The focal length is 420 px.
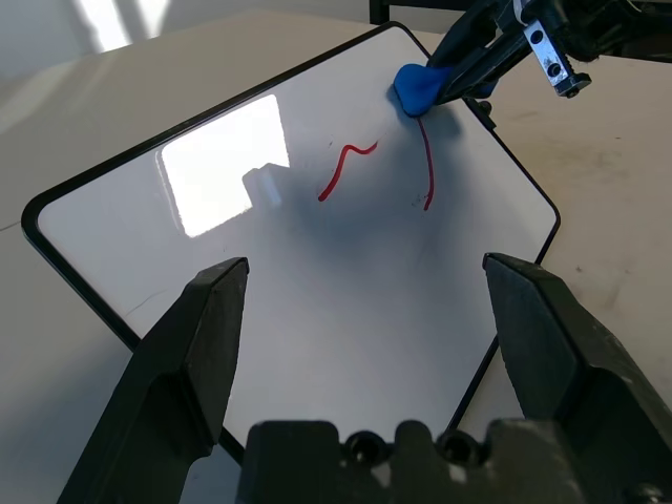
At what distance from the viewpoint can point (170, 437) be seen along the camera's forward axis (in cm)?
7.7

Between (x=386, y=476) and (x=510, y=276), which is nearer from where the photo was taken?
(x=386, y=476)

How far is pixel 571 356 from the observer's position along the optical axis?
7.7 centimetres

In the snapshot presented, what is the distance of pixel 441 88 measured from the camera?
0.291 metres

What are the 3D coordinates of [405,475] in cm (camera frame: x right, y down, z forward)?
(1.0, 3.1, 5.8)

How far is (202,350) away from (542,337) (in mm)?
72

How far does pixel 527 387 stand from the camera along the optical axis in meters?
0.094

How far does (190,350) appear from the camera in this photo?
7.9cm

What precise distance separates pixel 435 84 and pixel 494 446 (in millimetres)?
277

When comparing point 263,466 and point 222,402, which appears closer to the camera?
point 263,466

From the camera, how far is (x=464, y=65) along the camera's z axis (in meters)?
0.277

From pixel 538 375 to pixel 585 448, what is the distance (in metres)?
0.016

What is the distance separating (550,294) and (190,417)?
8.1 centimetres

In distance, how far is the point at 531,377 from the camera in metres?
0.093

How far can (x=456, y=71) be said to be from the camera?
0.926ft

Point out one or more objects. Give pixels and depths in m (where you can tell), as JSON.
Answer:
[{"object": "eraser", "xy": [418, 87], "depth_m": 0.290}, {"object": "board", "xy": [263, 252]}]

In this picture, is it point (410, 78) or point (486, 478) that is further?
point (410, 78)

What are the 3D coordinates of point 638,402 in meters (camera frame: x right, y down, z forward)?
(0.050, 0.025, 0.068)
